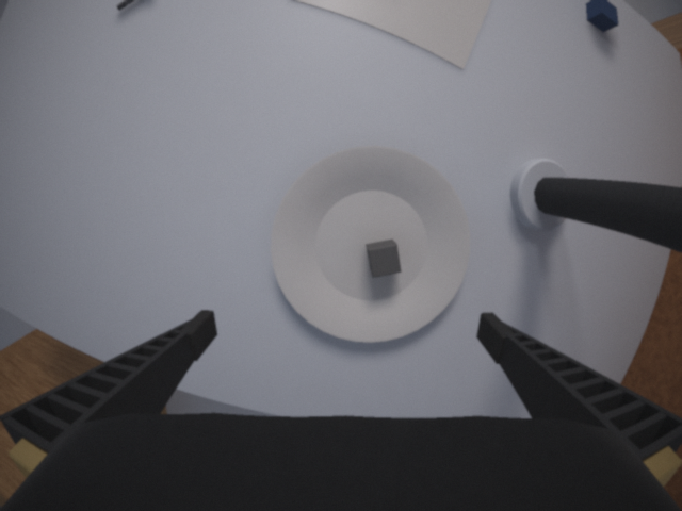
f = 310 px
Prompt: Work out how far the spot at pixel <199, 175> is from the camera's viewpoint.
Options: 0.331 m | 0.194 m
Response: 0.331 m

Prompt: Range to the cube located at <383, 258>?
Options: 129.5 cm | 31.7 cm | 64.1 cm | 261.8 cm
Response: 31.7 cm

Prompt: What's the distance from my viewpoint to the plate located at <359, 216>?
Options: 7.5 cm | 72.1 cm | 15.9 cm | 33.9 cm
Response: 33.9 cm

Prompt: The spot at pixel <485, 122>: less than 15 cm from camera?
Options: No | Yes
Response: No

